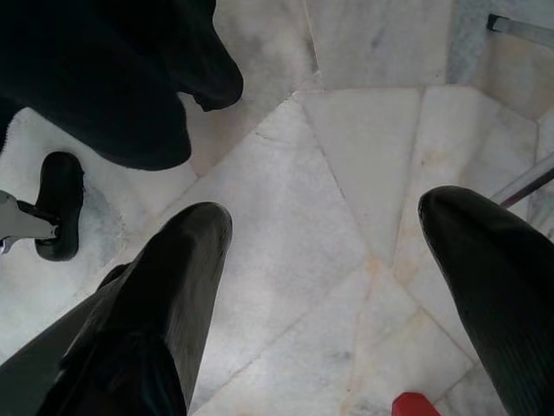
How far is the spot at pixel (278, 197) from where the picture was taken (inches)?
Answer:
approx. 23.8 inches
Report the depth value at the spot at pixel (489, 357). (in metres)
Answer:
approx. 0.074 metres
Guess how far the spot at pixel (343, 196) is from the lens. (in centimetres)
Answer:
approx. 61.3 centimetres
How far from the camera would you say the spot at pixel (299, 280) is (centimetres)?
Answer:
approx. 62.6 centimetres
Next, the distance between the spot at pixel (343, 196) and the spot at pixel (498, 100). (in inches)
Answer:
approx. 12.8 inches
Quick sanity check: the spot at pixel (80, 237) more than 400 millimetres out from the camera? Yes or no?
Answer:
yes
